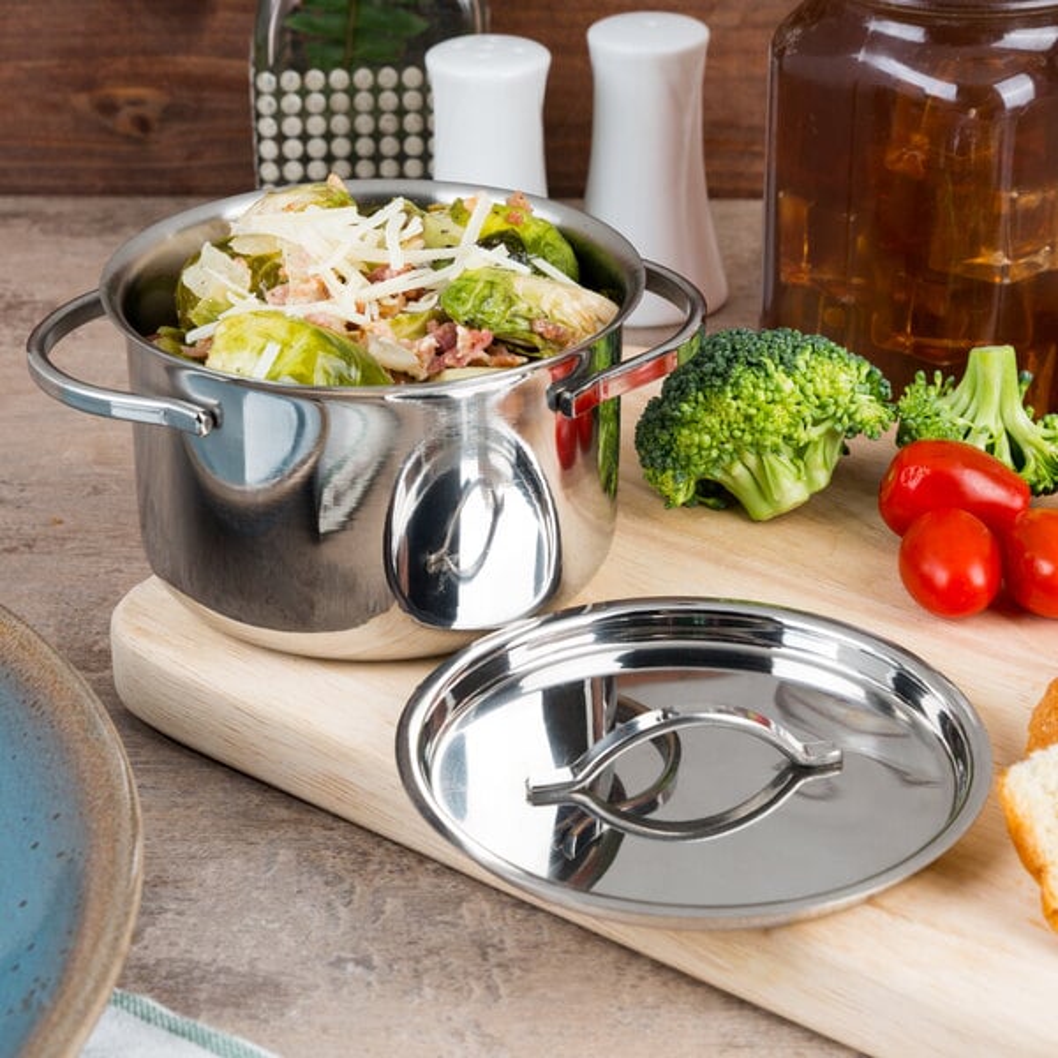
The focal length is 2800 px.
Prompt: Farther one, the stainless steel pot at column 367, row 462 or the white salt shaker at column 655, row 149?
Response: The white salt shaker, by depth.

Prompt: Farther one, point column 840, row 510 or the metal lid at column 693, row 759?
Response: Point column 840, row 510, by depth.

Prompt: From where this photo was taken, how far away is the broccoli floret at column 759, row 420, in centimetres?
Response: It's 63 cm away.

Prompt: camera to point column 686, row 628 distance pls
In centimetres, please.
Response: 60 cm from the camera.

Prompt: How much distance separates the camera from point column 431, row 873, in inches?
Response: About 22 in from the camera.

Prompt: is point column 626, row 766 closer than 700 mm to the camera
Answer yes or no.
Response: Yes

